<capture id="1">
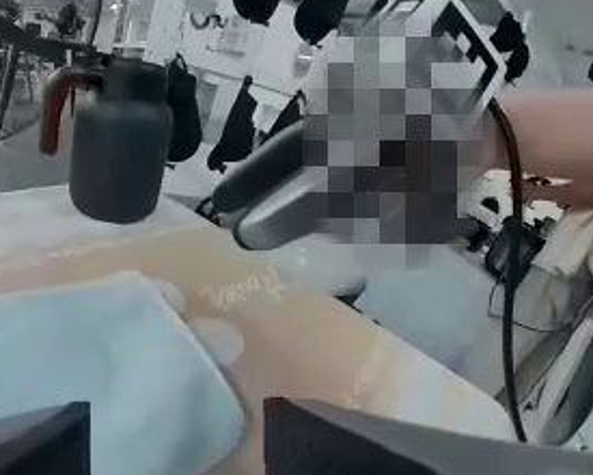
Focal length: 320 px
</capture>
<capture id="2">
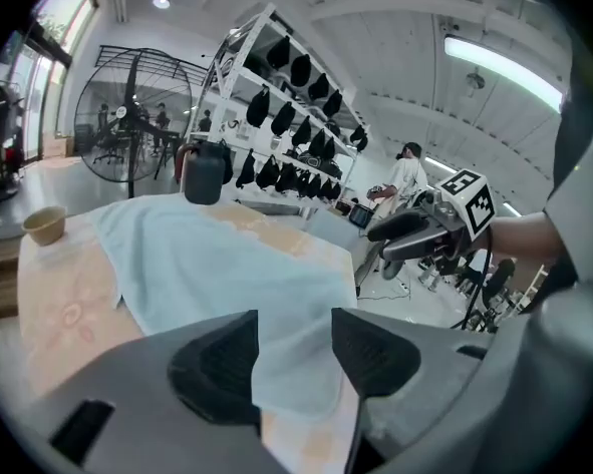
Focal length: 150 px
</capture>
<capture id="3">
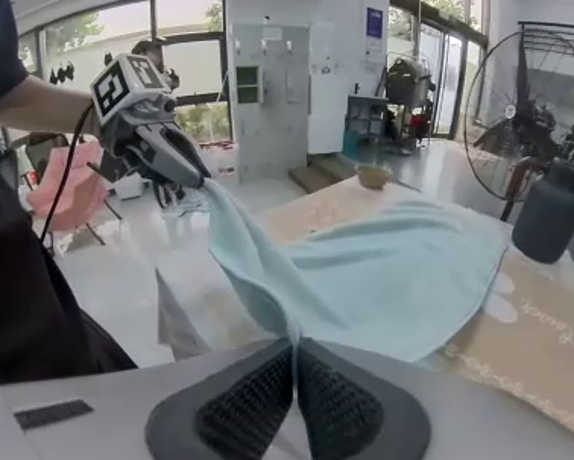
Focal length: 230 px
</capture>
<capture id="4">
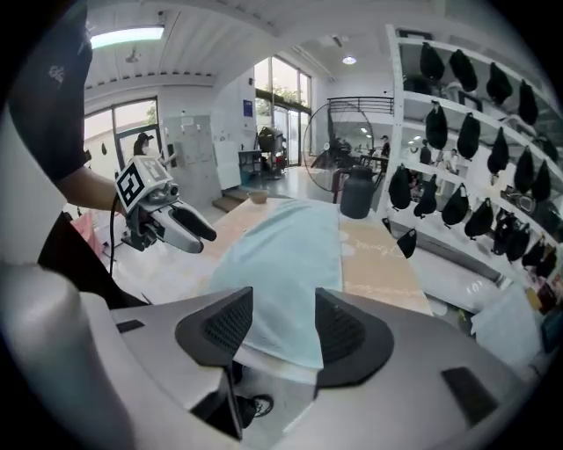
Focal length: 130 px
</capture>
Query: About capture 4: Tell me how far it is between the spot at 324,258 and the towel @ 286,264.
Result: 10 cm
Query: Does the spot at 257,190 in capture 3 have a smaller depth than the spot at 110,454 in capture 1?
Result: no
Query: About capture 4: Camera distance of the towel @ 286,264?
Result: 32 cm
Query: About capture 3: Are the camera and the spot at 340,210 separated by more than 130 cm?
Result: no
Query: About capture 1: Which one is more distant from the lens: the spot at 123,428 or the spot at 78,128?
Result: the spot at 78,128
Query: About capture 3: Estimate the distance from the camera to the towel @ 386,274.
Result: 35 cm
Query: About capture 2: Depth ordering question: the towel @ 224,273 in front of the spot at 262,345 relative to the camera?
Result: no
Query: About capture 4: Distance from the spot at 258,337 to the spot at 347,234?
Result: 40 cm
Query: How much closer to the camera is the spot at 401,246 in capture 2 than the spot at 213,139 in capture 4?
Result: 209 cm
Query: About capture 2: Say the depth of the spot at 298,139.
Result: 111 cm
